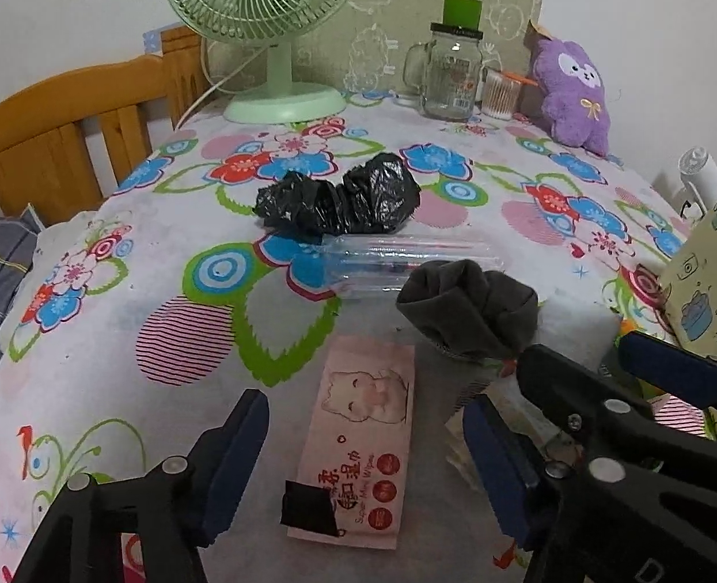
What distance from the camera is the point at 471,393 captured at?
15.5 cm

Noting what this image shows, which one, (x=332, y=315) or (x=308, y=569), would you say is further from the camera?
(x=332, y=315)

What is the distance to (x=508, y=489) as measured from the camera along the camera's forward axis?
0.066m

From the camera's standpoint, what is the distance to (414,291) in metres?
0.142

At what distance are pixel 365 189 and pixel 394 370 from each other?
0.117m

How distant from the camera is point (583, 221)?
0.280m

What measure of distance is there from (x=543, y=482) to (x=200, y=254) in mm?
220

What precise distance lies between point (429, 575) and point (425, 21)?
0.659m

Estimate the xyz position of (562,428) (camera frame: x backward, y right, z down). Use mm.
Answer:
(-79, 55, 36)

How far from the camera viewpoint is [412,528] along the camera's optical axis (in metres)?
0.111

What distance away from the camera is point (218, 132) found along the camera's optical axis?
0.382 meters

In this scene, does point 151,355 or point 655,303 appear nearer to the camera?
point 151,355

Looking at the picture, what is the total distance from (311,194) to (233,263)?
0.065 meters

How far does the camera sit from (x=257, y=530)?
107mm

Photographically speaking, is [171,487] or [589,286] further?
[589,286]

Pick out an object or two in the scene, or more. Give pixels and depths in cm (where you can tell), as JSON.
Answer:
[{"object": "flowered tablecloth", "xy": [89, 351], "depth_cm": 15.5}, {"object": "green fan", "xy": [267, 4]}, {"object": "rolled grey sock", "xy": [468, 310], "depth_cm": 12.9}, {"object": "clear plastic bottle", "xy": [406, 258]}, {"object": "purple plush", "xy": [576, 96], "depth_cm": 41.6}, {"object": "wooden headboard", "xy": [53, 143]}]

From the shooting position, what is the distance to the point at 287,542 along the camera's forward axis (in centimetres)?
10.5

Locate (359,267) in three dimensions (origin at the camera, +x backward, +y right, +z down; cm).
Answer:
(-19.5, 0.0, -1.3)
